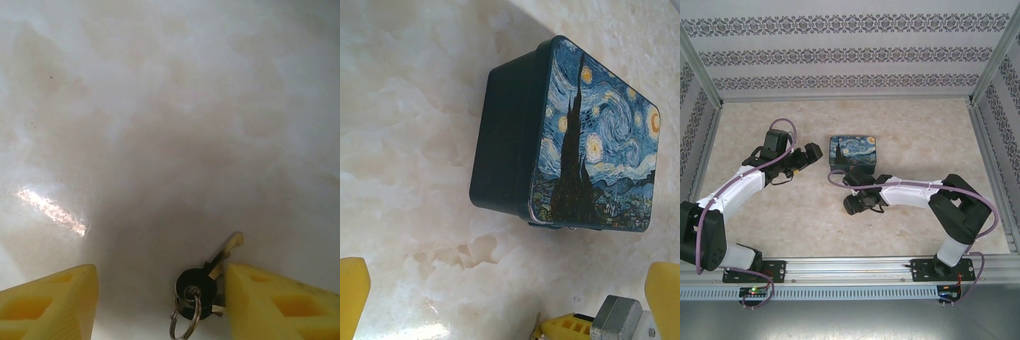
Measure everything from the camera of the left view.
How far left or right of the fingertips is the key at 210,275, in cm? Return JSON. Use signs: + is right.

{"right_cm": 1.7}

